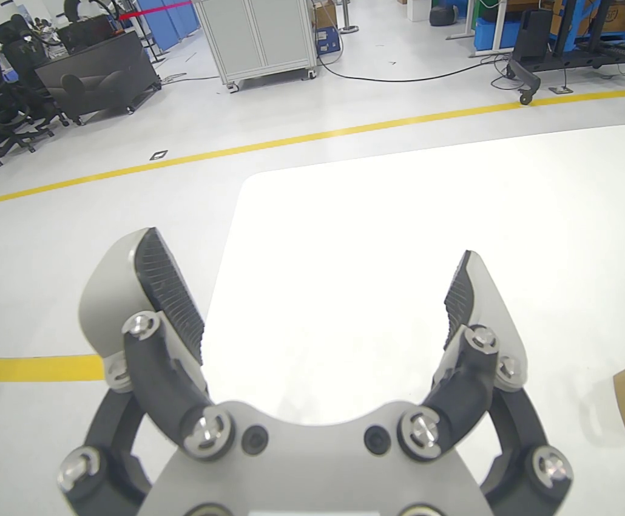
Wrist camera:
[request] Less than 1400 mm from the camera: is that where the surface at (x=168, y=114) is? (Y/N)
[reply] N
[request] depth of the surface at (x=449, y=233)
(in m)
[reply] That's 0.331 m.
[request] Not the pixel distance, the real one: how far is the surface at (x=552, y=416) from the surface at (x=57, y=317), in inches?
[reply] Close to 69.5 in.
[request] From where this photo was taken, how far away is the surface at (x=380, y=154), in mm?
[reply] It's roughly 1671 mm from the lens.
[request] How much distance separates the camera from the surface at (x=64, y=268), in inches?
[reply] 61.2 in from the camera.
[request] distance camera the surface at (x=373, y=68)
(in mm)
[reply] Approximately 2609 mm.
